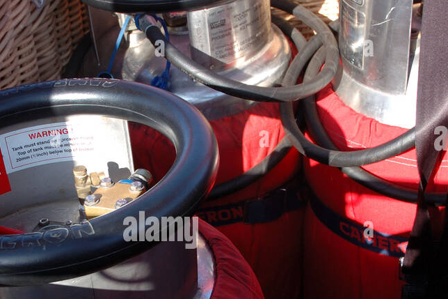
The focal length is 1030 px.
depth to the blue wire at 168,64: 1.47 m
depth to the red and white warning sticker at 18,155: 1.14 m
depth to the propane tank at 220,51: 1.43 m
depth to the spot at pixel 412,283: 1.30 m
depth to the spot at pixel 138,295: 1.02 m
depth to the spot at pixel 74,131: 1.14 m
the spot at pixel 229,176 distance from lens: 1.46 m
